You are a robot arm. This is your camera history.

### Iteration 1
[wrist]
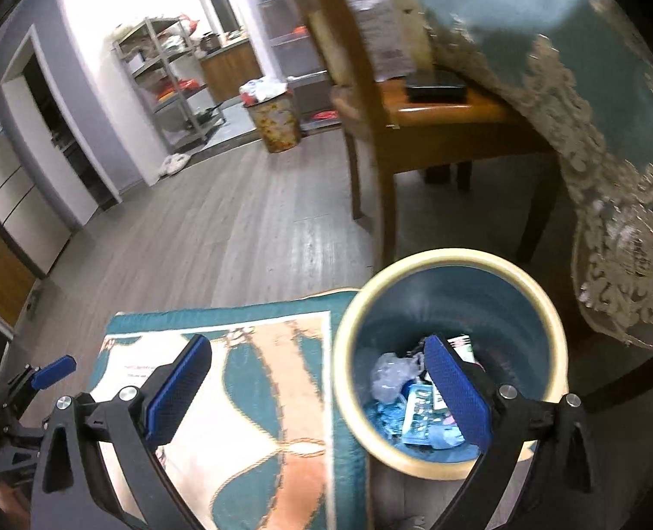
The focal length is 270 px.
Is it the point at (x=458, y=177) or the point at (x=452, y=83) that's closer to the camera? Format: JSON {"estimate": "point at (x=452, y=83)"}

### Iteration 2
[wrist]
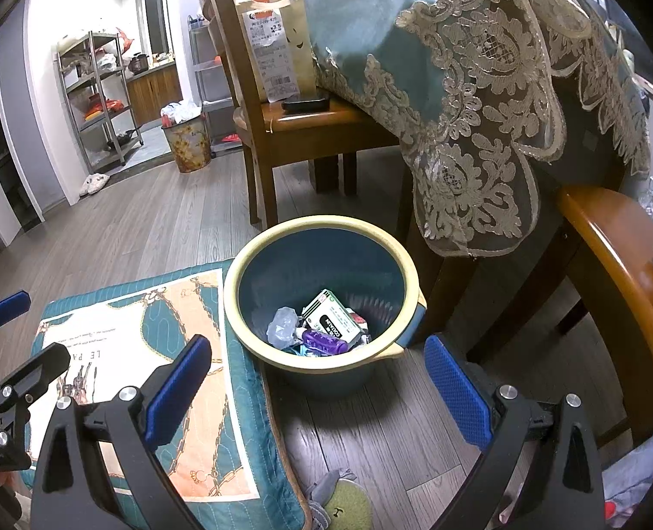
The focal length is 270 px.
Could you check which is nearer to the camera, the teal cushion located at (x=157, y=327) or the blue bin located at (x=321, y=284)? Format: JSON {"estimate": "teal cushion"}
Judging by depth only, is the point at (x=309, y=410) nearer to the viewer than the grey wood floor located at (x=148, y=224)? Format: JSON {"estimate": true}
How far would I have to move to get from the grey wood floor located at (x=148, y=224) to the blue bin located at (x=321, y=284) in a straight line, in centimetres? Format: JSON {"estimate_cm": 87.7}
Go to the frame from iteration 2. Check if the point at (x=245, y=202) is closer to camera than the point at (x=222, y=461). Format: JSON {"estimate": false}
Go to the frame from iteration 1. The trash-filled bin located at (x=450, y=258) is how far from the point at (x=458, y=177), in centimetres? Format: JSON {"estimate_cm": 57.9}
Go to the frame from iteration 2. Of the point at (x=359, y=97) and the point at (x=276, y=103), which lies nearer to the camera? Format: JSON {"estimate": "point at (x=359, y=97)"}
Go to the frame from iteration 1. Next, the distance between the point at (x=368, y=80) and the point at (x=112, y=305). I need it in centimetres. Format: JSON {"estimate_cm": 118.4}
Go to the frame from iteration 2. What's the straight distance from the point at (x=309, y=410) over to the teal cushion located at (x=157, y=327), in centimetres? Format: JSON {"estimate_cm": 31.5}
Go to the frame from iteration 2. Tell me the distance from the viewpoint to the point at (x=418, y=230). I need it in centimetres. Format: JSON {"estimate_cm": 40.3}
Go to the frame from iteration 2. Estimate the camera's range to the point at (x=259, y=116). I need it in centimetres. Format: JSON {"estimate_cm": 36.7}
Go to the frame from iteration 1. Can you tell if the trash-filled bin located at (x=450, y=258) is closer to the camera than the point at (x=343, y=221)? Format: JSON {"estimate": true}
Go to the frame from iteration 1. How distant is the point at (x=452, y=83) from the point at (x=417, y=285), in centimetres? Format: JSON {"estimate_cm": 27.0}
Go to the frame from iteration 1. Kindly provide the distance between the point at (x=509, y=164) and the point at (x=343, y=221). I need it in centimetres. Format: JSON {"estimate_cm": 70.1}
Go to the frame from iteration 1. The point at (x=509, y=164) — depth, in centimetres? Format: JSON {"estimate_cm": 79.0}
